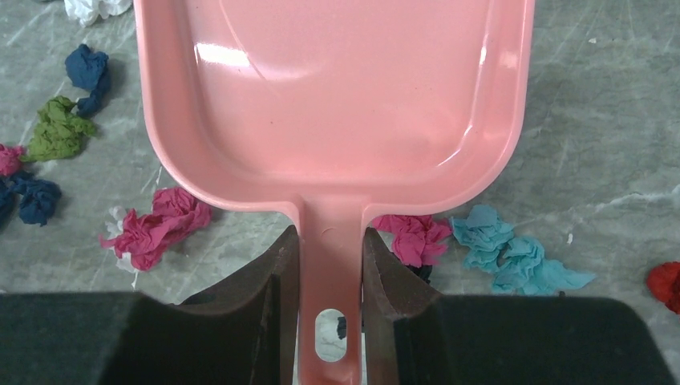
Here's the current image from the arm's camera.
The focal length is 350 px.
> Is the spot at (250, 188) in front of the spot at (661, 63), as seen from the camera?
Yes.
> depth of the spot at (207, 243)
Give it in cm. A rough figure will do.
29 centimetres.
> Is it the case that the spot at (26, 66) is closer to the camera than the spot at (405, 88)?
No.
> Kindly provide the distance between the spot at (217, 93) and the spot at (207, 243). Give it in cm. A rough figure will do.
18 centimetres.
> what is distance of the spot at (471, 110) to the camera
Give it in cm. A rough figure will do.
15 centimetres.
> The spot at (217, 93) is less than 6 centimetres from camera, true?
No.
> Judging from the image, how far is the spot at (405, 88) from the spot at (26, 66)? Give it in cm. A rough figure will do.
39 centimetres.
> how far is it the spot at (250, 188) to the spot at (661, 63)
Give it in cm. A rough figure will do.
31 centimetres.
